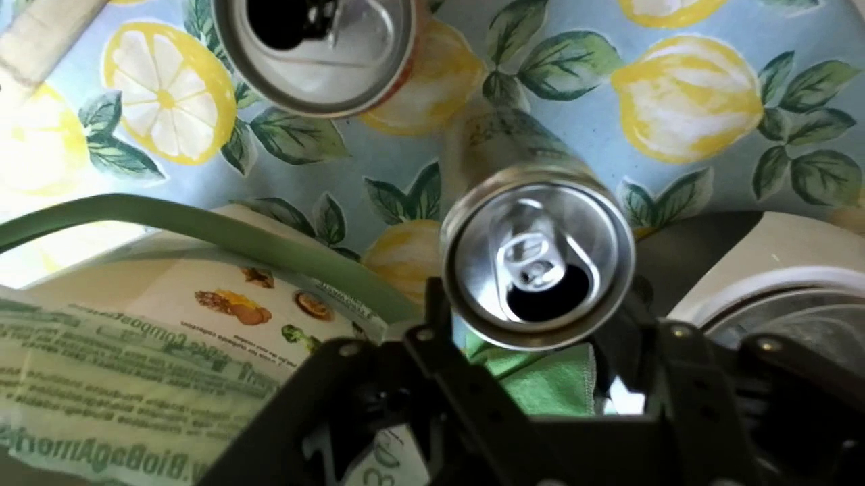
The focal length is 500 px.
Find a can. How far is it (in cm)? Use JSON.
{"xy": [538, 254], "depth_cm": 13.9}
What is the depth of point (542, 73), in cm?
28.0
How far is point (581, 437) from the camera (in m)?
0.091
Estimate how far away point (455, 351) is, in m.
0.117
